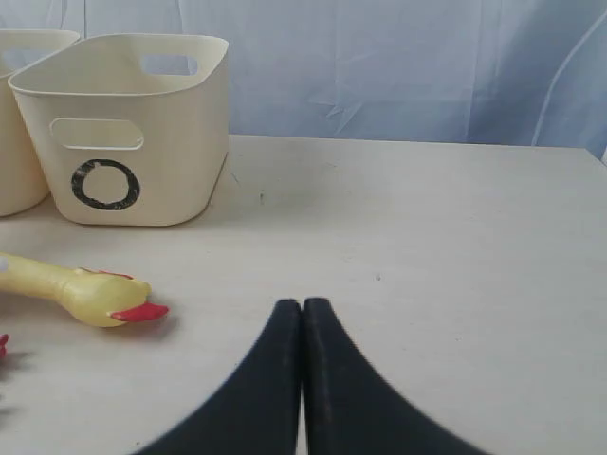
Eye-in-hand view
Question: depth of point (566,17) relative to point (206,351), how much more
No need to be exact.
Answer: About 36 centimetres

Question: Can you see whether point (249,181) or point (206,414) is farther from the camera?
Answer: Point (249,181)

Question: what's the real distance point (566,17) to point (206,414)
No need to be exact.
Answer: About 83 centimetres

